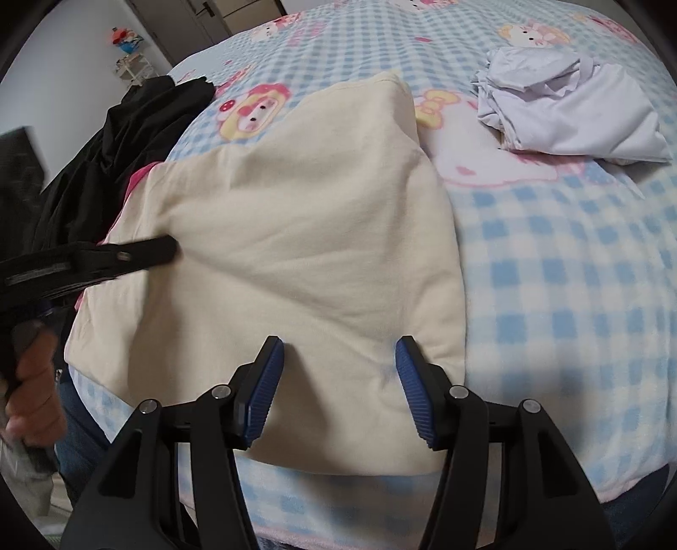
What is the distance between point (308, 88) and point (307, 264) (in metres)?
0.294

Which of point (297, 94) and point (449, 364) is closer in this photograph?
point (449, 364)

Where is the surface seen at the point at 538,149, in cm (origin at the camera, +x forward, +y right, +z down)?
(13.7, 15.7, -10.0)

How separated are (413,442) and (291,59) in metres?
0.508

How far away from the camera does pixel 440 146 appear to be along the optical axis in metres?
0.176

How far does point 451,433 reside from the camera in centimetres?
6.1

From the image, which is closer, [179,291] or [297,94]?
[179,291]

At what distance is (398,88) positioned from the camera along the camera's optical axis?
14.2cm

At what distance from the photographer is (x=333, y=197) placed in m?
0.133

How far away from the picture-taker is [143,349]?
0.149 metres

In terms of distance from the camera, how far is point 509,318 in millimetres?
105

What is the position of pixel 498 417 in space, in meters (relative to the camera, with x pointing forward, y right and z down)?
(0.064, 0.053, 0.045)

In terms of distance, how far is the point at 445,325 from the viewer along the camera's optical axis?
0.111 meters

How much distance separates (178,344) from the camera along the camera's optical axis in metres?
0.144

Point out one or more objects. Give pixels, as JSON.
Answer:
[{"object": "checked blanket", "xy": [571, 262]}]

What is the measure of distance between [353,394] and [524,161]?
202 mm

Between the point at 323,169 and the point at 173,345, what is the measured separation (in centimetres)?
14.7

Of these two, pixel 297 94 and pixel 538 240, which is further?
pixel 297 94
